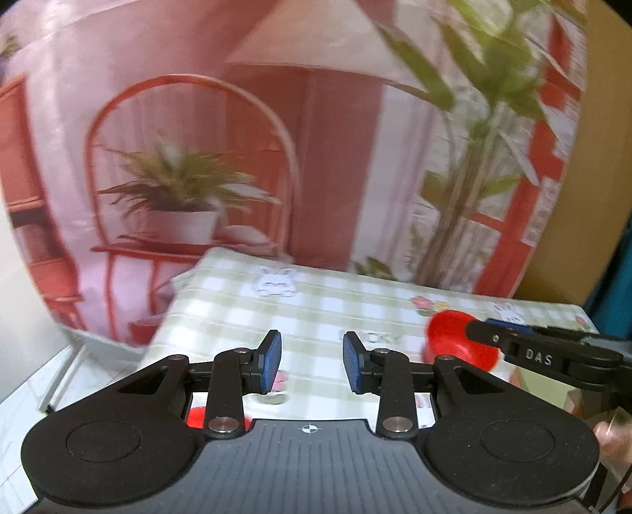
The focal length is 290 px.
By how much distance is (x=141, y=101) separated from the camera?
1.209ft

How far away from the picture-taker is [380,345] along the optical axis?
1.356ft

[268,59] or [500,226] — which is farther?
[500,226]

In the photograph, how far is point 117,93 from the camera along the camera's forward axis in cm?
35.0

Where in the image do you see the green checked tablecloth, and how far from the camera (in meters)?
[316, 301], 0.482 meters

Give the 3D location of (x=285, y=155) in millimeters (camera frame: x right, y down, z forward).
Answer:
(-39, -177, 447)

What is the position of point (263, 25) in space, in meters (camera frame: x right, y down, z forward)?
(-0.065, -0.335, 0.306)

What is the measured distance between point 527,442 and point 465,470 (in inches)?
0.71

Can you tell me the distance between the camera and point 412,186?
1.540 feet

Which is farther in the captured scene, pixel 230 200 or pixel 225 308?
pixel 230 200

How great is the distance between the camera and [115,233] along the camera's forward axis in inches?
21.52

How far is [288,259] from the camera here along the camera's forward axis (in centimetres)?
60.4

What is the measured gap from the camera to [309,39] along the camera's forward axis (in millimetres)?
321

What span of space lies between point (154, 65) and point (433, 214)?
1.767 ft

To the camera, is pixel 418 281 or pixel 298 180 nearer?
pixel 298 180

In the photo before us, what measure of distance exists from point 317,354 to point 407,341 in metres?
0.144

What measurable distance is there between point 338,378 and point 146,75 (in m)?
0.535

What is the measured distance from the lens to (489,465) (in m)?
0.039
